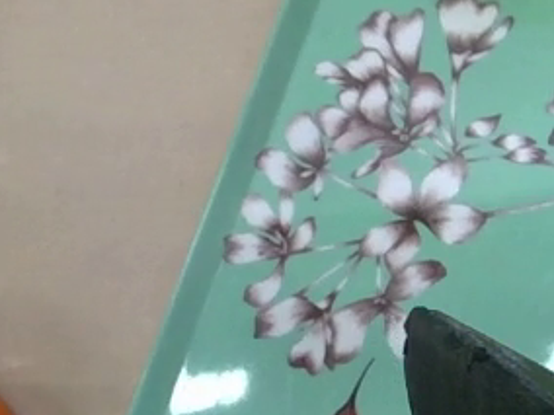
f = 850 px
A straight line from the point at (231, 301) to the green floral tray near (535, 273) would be 0.128 meters long.
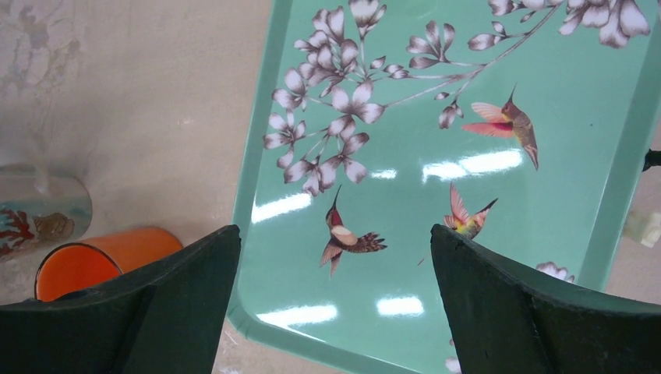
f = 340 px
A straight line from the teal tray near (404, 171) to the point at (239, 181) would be 0.148 meters long.
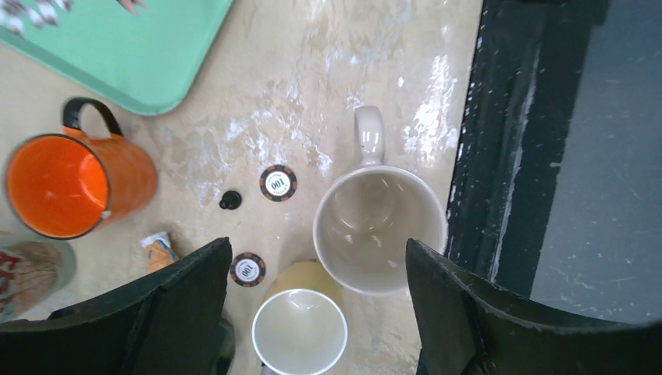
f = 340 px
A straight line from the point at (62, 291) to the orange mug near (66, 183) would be 0.138 meters long.
